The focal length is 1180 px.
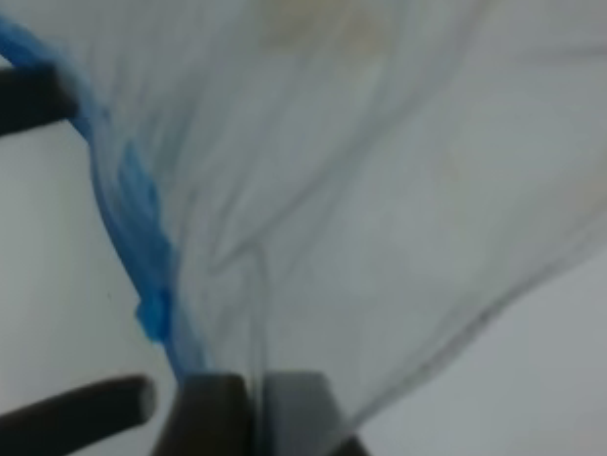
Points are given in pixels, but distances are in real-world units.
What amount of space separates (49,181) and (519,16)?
0.885 ft

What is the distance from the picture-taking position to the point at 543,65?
0.276m

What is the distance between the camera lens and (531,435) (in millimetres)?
277

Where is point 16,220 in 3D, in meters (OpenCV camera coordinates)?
(-0.131, -0.003, 0.530)

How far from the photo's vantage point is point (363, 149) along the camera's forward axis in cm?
32.1

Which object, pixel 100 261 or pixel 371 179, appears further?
pixel 100 261

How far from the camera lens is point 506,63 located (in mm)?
283

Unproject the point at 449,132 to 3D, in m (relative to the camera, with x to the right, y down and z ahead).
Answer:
(0.037, -0.024, 0.299)

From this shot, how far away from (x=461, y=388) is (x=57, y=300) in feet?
0.808

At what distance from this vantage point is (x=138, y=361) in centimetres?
44.1

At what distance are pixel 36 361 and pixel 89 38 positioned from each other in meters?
0.161

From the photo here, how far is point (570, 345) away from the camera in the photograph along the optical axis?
26.6 cm

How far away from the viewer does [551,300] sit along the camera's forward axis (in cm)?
27.3

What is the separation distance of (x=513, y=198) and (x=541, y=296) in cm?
2.5

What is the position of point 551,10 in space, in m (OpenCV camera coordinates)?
(0.056, -0.049, 0.272)

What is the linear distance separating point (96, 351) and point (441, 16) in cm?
23.5

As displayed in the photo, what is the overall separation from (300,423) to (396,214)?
214mm

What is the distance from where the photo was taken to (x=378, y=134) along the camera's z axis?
31.6 cm

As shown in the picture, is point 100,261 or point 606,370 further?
point 100,261

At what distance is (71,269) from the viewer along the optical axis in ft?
1.588
